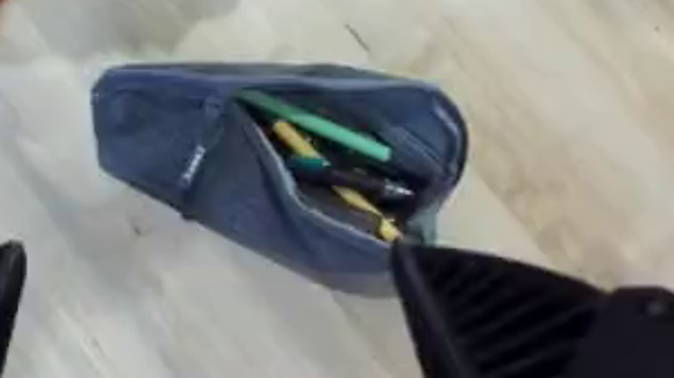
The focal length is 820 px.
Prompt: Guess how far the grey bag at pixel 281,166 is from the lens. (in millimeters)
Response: 472 millimeters

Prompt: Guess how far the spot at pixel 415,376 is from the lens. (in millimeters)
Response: 533 millimeters

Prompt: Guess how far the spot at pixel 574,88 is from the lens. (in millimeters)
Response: 627 millimeters

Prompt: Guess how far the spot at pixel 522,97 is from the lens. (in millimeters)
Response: 614 millimeters

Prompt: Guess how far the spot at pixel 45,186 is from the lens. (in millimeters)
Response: 509 millimeters

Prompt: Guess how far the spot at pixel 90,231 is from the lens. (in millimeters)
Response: 508 millimeters

